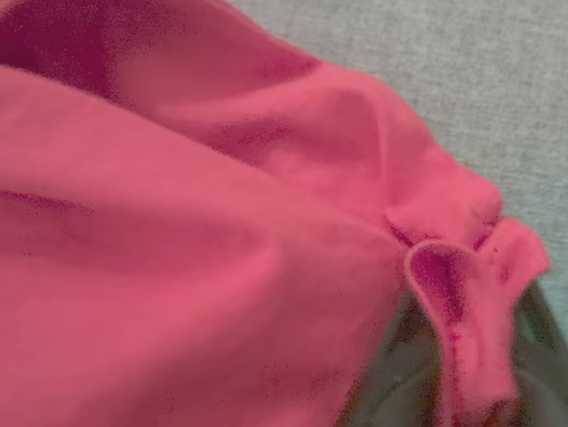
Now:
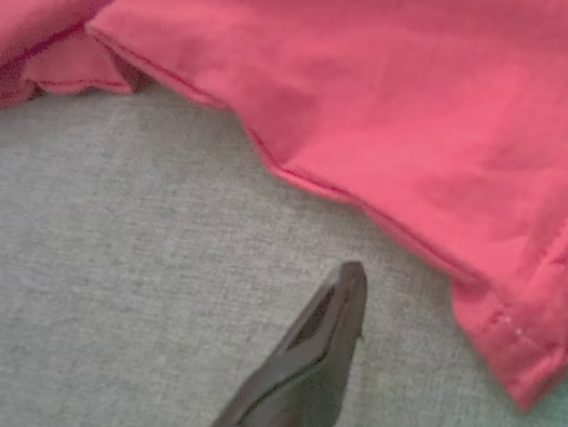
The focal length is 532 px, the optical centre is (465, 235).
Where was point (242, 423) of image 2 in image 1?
on the gripper
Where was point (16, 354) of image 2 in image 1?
out of view
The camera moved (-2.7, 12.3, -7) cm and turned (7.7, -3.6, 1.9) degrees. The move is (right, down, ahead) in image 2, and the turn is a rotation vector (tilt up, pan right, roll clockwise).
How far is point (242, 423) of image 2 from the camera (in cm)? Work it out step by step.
In image 1: it moves with the camera, so can't triangulate
Depth by eye ≈ 7.2 cm
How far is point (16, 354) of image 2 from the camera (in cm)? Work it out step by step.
In image 1: out of view, so can't triangulate
Depth by eye ≈ 11.8 cm
